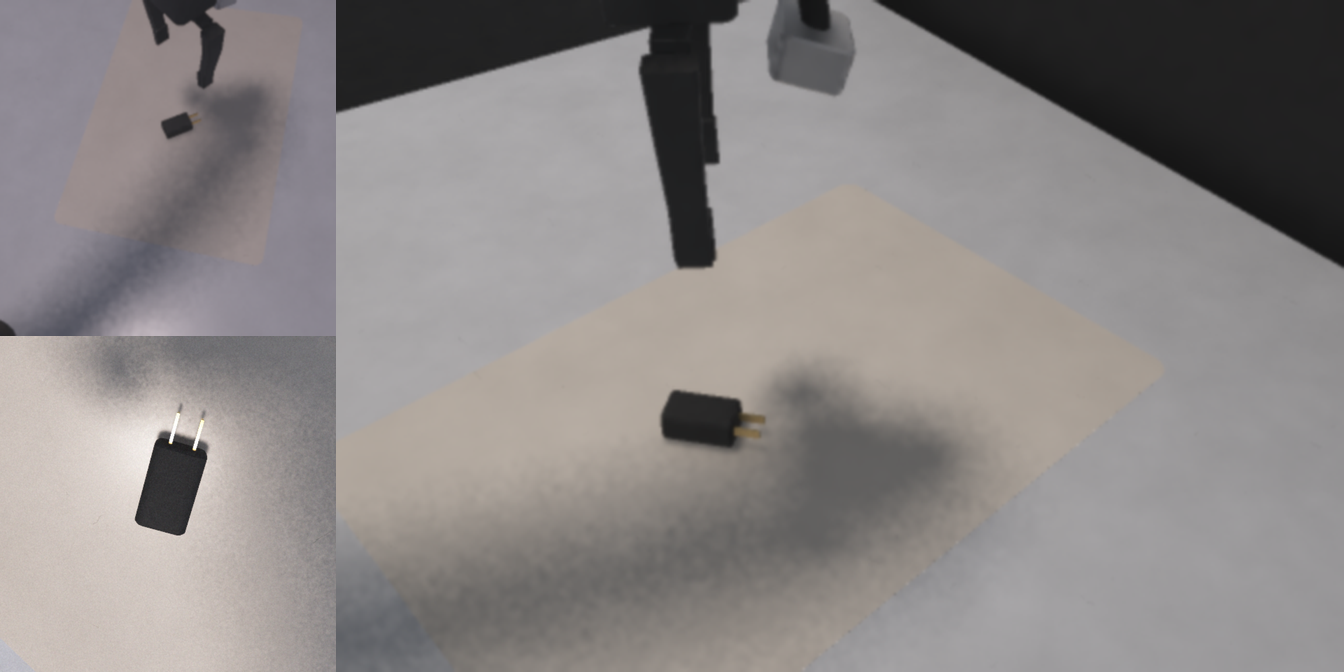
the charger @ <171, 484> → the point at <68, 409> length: 6.9 centimeters
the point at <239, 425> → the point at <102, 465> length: 7.8 centimeters
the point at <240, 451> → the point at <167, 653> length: 13.6 centimeters
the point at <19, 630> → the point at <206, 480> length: 15.0 centimeters
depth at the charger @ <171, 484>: 23.6 centimeters
